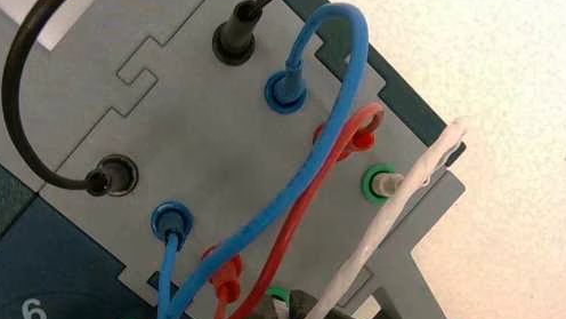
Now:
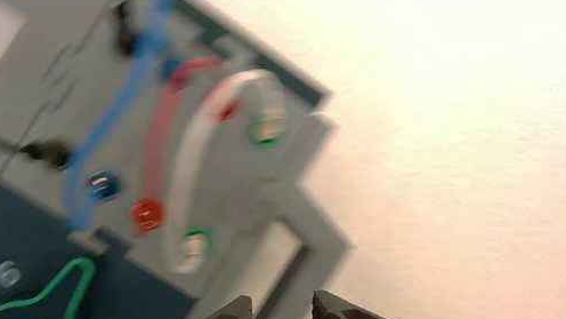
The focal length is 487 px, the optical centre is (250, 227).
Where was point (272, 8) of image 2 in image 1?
[380, 9]
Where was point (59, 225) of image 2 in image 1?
[106, 262]
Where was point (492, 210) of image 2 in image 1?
out of view
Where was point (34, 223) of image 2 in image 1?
[76, 256]
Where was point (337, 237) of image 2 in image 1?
out of view
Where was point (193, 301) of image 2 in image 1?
out of view
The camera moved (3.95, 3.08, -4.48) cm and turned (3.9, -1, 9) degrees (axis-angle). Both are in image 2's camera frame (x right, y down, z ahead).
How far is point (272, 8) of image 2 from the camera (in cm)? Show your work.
Match in image 1: (380, 9)
Lens distortion: small
With the camera's turn undone = (380, 9) rotated by (-3.9, 1, -9) degrees = (353, 29)
Shift in x = 353 − 272 = 81 px
Pixels from centre = 353 − 250 = 103 px
Depth = (focal length × move right − pixels from centre × move ahead) ÷ shift = (487 × 3.95 − 103 × (-4.48)) ÷ 81 = (1923.65 − (-461.44)) ÷ 81 = 2385.09 ÷ 81 = 29.4 cm
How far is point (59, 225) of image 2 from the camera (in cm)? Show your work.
Match in image 1: (106, 262)
Lens distortion: small
With the camera's turn undone = (106, 262) rotated by (-3.9, 1, -9) degrees = (124, 317)
Shift in y = 317 − 225 = 92 px
Pixels from centre = 317 − 227 = 90 px
Depth = (focal length × move down − pixels from centre × move ahead) ÷ shift = (487 × 3.08 − 90 × (-4.48)) ÷ 92 = (1499.96 − (-403.2)) ÷ 92 = 1903.16 ÷ 92 = 20.7 cm
